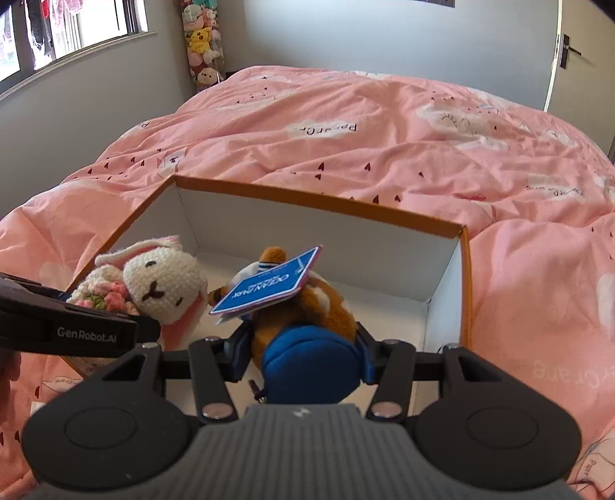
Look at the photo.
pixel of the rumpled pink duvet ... (384, 127)
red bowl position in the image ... No red bowl in this image.
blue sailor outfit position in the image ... (307, 327)
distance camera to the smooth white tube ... Not visible.
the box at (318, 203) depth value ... 245 mm.
